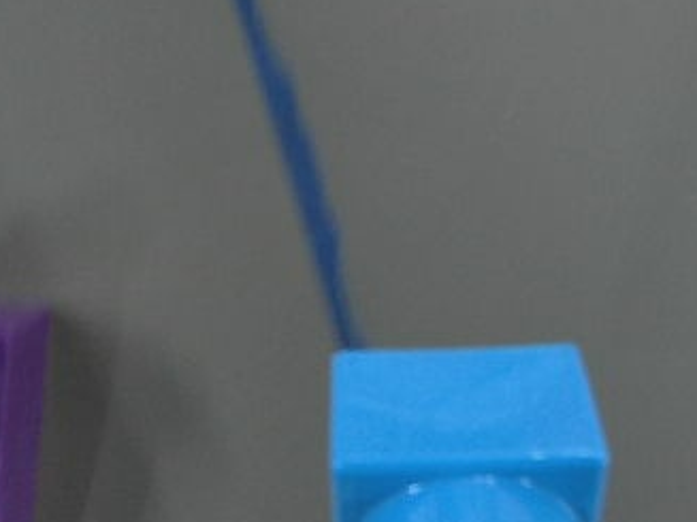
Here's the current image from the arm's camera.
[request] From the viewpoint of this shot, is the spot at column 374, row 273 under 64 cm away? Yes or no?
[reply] yes
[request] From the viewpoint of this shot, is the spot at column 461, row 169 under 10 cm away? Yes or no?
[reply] no
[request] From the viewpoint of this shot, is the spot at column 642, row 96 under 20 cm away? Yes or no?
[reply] no
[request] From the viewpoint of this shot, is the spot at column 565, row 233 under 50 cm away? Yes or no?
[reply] yes
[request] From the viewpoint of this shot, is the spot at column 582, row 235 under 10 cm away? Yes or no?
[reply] no
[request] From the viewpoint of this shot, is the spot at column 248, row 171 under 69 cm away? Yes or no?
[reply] yes
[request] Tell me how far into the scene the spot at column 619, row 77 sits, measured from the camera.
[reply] 29.3 cm
